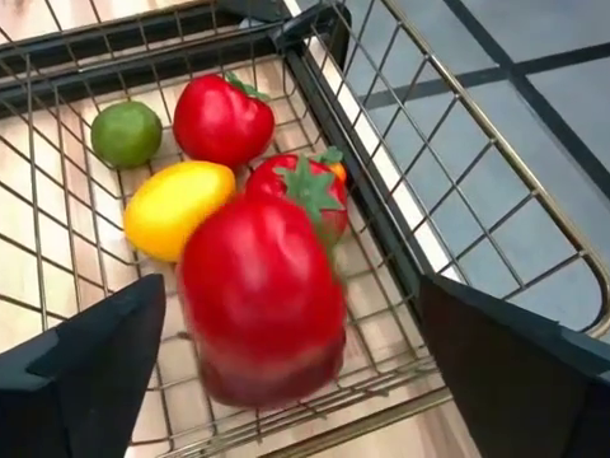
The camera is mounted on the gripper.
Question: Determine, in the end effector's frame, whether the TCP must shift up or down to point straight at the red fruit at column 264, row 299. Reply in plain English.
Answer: In the gripper's frame, the vertical direction toward the red fruit at column 264, row 299 is down.

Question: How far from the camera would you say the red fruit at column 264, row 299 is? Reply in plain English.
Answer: The red fruit at column 264, row 299 lies at roughly 17.5cm from the camera.

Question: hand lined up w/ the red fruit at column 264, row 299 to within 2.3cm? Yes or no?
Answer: no

